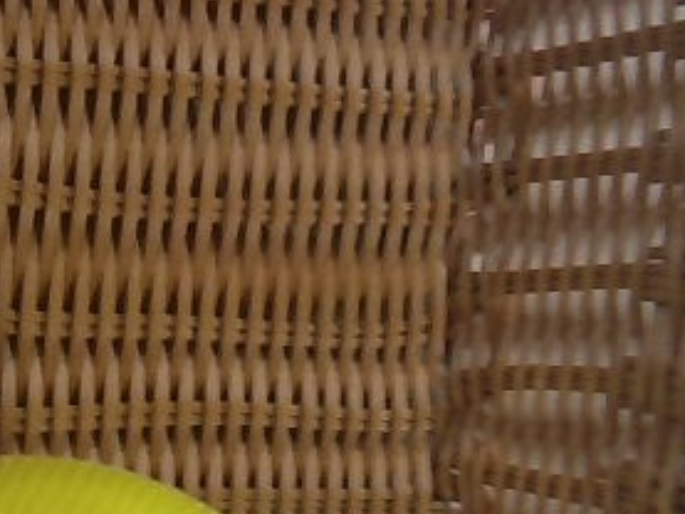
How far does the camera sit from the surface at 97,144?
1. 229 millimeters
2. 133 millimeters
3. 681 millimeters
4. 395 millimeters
1.

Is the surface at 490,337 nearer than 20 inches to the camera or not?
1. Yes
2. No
1.

